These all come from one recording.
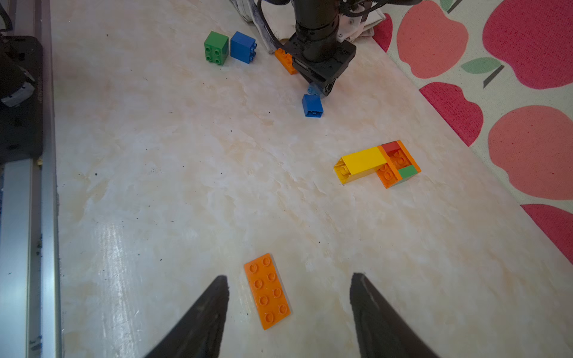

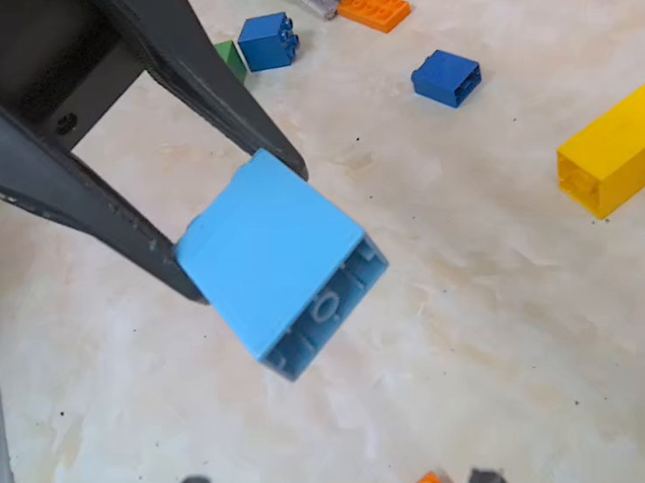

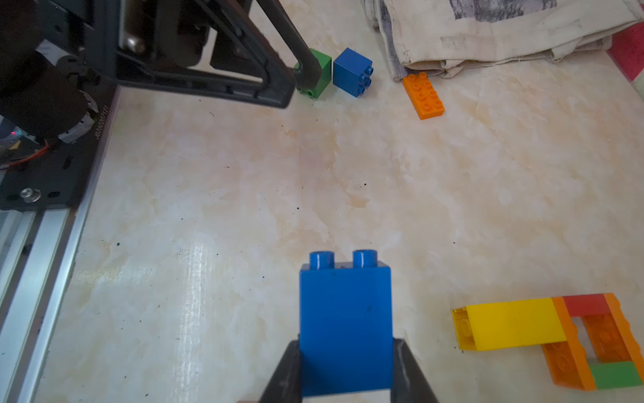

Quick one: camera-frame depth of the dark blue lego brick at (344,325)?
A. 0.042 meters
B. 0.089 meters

B.

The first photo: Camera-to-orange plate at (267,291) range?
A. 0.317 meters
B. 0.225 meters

B.

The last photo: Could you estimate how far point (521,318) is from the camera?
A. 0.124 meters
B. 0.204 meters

B.

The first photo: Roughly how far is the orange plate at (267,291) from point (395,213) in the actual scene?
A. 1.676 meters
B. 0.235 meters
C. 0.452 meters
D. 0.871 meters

B.

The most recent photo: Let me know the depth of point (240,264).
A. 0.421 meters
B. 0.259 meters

B.

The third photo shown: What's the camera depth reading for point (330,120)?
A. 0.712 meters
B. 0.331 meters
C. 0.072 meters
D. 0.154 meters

B.

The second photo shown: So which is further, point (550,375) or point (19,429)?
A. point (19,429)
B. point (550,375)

A.

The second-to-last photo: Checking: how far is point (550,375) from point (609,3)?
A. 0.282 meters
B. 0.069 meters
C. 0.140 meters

A.

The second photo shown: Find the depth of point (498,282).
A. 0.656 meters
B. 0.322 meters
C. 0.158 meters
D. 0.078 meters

B.

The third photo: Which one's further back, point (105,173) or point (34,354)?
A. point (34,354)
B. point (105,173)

B.

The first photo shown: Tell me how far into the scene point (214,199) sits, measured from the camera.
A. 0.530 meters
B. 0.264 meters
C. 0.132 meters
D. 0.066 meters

B.

